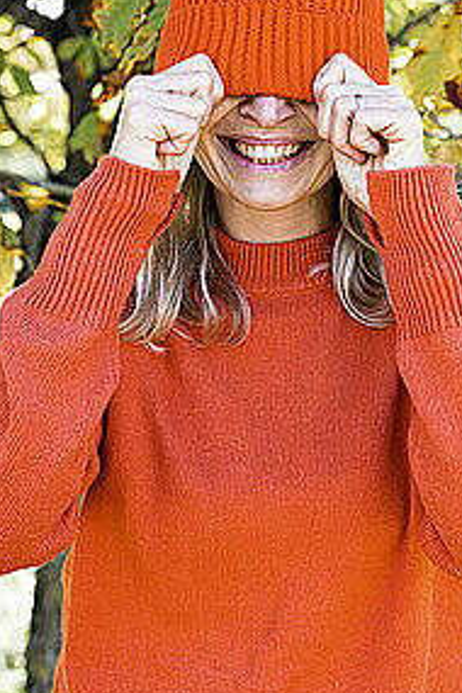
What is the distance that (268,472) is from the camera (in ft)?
4.80

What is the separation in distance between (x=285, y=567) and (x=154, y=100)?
0.46 metres

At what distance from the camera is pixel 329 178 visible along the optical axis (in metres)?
1.54

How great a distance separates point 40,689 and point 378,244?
165 centimetres

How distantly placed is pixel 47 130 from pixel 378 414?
1898 mm

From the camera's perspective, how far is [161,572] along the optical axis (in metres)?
1.48

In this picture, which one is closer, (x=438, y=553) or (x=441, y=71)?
(x=438, y=553)

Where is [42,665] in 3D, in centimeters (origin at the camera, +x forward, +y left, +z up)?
(287, 35, -59)

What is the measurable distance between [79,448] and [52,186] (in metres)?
1.16

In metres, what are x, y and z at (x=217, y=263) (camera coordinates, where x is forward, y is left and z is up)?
(1.58, 0.01, 0.09)

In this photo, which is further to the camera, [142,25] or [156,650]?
[142,25]

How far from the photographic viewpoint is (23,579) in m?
4.62

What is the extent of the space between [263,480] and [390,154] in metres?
0.33

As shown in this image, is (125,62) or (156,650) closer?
(156,650)

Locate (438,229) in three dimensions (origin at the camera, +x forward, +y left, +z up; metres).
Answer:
(1.39, -0.19, 0.11)

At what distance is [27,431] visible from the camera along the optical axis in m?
1.37

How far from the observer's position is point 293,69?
1.45 meters

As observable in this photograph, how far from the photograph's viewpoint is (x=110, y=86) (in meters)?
2.11

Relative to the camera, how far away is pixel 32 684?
9.46 ft

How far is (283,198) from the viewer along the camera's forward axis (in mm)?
1500

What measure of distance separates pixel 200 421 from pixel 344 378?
0.48ft
